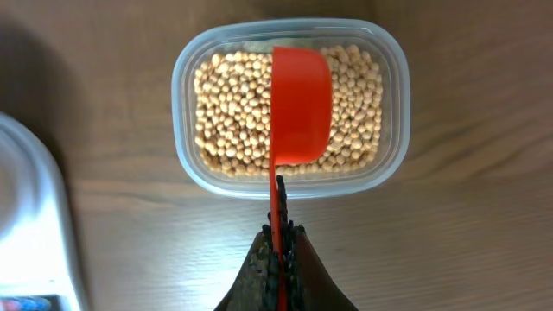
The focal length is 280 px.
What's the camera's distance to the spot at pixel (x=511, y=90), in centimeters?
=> roughly 25.8 cm
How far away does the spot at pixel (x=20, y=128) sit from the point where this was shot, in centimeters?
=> roughly 24.6 cm
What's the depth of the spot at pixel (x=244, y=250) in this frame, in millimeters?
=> roughly 273 mm
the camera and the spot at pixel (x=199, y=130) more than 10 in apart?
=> no
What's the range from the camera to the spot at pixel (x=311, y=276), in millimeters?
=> roughly 65 mm
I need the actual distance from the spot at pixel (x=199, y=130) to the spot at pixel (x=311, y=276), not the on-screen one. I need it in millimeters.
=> roughly 156 mm
